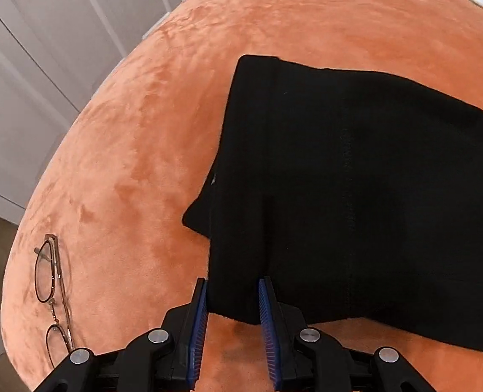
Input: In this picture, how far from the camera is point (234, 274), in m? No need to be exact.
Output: 0.13 m.
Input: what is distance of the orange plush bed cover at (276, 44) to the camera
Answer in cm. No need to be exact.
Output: 26 cm.
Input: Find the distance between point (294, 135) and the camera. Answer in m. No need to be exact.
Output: 0.18 m.
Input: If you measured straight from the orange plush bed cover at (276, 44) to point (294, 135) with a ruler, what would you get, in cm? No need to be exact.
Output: 16 cm.
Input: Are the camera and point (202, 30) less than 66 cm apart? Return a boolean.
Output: True
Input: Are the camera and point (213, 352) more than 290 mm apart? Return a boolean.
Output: False
